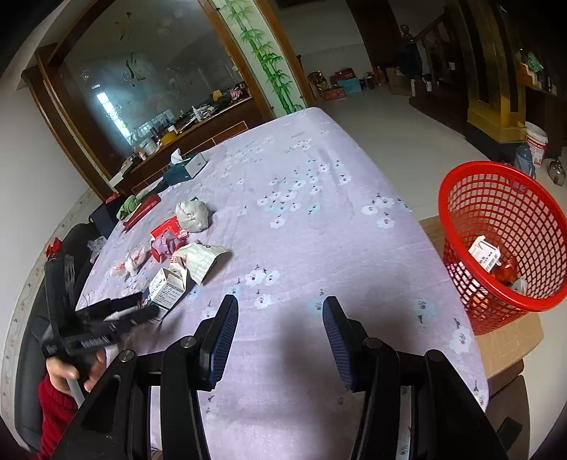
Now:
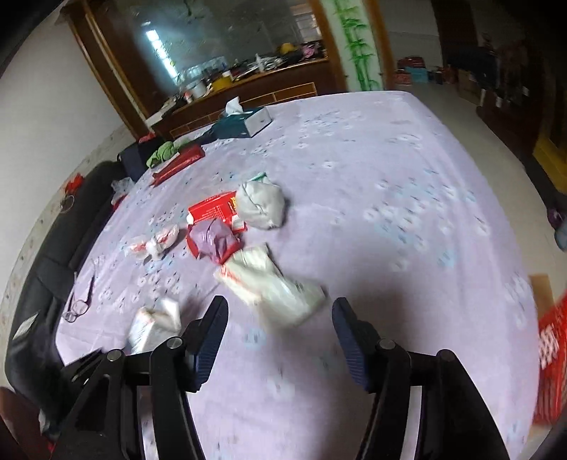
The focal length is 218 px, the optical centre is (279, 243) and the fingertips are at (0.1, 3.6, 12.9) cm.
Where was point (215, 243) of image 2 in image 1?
[167, 244]
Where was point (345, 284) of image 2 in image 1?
[243, 244]
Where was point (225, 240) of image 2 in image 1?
[173, 242]
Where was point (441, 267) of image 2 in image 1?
[308, 214]
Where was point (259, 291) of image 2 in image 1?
[192, 263]
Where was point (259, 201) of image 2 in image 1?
[189, 211]
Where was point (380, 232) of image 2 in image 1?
[266, 209]
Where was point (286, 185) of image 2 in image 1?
[213, 203]
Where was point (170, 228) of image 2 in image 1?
[140, 249]
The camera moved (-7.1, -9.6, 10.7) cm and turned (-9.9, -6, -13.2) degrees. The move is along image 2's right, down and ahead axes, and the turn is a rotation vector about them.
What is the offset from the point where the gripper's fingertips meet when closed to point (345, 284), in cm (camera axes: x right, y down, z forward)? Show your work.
In image 1: (243, 244)
Lens distortion: small
Corrected for the turn = (243, 244) rotated by (9.9, 6, 13.2) degrees = (271, 201)
Shift in y = 201 - 284 = -83 px
Pixels from centre = 201 - 243 = -42 px
Depth = (focal length × move down - pixels from centre × move ahead) / shift = (218 × (-9.6) - (-42) × 10.7) / (-83) = (-2092.8 - (-449.4)) / (-83) = -1643.4 / (-83) = 19.8 cm
Right of the camera ≈ 6.3 cm
Down from the camera ≈ 3.8 cm
From the fingertips = (right, down, depth) - fingertips = (6.3, 3.8, 19.8) - (0.1, 3.6, 12.9) = (6.2, 0.2, 6.9) cm
If I closed now, would that point be between the fingertips? no
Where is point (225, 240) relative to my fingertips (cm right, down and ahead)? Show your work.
In image 1: (173, 242)
Lens distortion: too large to triangulate
Estimated depth ≈ 24.1 cm
Right of the camera = (x - centre x) × depth / focal length = (225 - 279) × 24.1 / 218 = -6.0 cm
Down from the camera = (y - centre y) × depth / focal length = (240 - 243) × 24.1 / 218 = -0.3 cm
From the fingertips = (right, down, depth) - fingertips = (-6.0, -0.3, 24.1) - (0.1, 3.6, 12.9) = (-6.1, -3.9, 11.2) cm
If I closed now, would that point be between the fingertips? no
